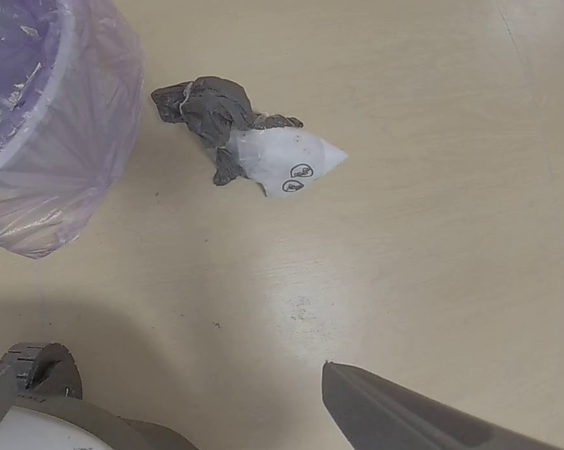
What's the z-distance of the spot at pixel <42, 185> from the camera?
Approx. 20.4 centimeters.
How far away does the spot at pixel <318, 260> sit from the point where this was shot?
Approx. 44.1 centimeters.
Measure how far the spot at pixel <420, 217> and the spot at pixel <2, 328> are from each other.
Approx. 62.7 centimeters.
